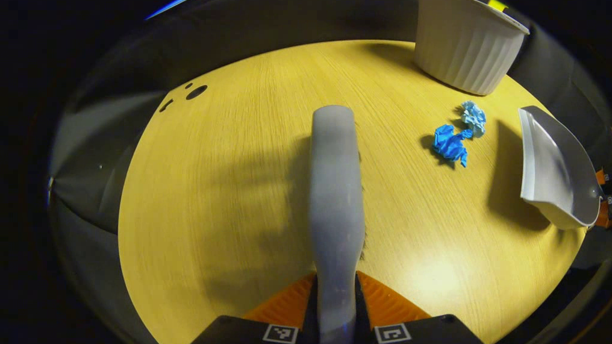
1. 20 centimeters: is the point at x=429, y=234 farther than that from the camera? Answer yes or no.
no
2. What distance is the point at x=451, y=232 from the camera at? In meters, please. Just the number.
0.129
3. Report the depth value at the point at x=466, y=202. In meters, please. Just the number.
0.140
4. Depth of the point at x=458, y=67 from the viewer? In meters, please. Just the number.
0.193
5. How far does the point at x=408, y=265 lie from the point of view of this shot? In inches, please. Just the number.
4.8
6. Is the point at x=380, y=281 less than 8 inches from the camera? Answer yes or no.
yes
